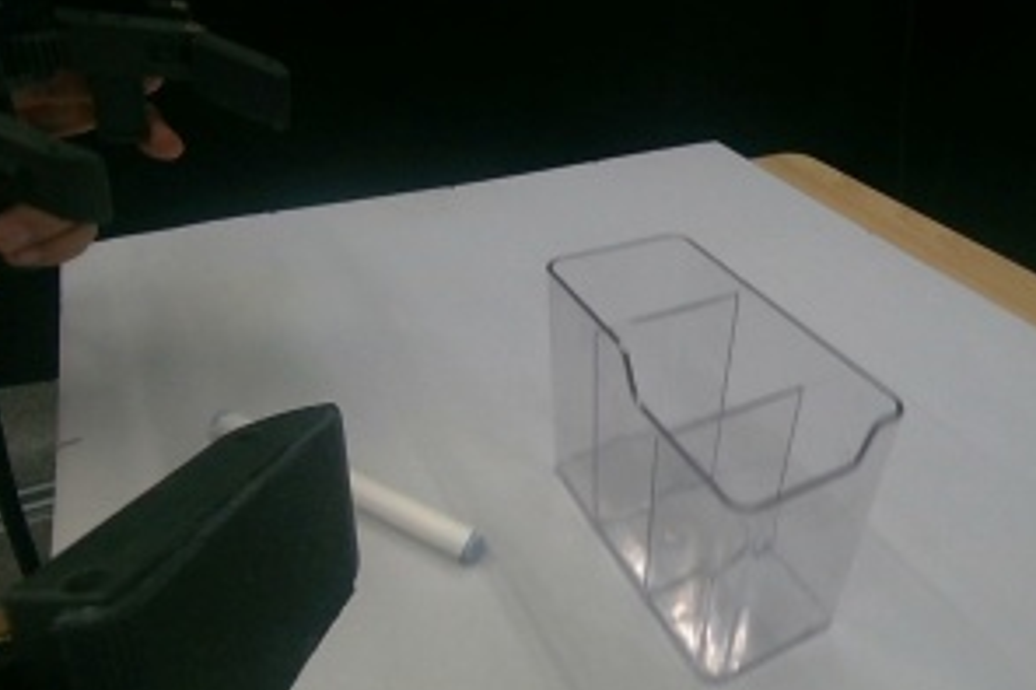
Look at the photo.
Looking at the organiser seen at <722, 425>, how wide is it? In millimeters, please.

155 millimeters.

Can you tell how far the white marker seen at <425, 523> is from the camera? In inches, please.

11.6 inches.

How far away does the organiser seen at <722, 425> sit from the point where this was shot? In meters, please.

0.253 meters.

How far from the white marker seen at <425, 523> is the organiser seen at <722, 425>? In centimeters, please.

12.5 centimeters.

